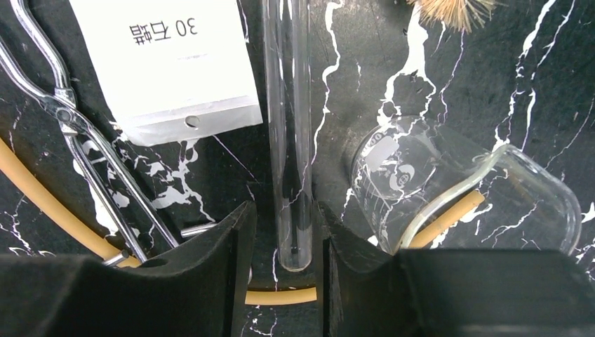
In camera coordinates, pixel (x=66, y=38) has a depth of 0.11 metres.
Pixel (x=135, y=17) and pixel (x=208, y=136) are 0.05 metres apart.
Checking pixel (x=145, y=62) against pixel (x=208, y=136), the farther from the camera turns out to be pixel (x=208, y=136).
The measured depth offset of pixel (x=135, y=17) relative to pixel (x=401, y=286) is 0.07 metres.
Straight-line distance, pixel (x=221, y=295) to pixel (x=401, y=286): 0.06 metres.
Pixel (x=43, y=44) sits 0.11 metres from the camera.
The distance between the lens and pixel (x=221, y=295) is 0.08 metres.
